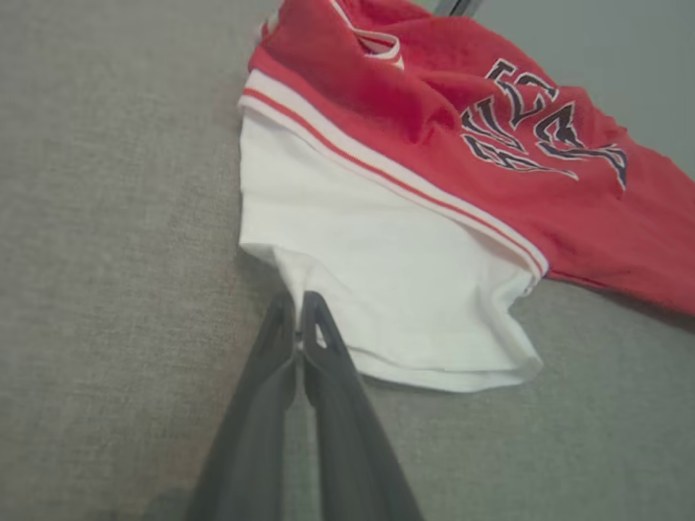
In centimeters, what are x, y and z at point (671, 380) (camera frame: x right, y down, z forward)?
(16.8, 6.2, 20.0)

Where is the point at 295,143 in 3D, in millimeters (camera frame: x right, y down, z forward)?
(-22, -49, 148)

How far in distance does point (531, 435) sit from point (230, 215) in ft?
0.45

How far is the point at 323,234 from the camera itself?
0.14 m

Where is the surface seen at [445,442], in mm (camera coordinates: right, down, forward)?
(32, 60, 123)

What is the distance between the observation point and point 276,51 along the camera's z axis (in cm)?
14.8

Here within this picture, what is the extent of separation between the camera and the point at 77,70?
0.13m

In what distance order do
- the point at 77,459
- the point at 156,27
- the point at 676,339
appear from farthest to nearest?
the point at 676,339 → the point at 156,27 → the point at 77,459

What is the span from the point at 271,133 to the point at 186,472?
4.87 inches

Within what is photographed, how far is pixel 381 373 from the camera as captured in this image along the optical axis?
0.396 ft

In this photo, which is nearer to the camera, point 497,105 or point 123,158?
point 123,158

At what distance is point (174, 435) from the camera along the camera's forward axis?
0.291 feet

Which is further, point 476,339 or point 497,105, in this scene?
point 497,105

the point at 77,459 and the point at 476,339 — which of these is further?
the point at 476,339

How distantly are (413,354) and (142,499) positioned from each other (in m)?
0.09

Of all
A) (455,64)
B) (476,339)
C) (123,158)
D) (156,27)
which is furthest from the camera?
(455,64)

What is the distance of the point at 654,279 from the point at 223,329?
23.2 centimetres

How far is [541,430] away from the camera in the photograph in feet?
0.47

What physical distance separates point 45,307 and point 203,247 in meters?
0.05

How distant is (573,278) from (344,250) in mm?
131

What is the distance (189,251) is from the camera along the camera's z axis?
0.11 m

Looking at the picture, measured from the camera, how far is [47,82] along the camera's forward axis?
0.12m

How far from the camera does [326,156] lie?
0.15 metres
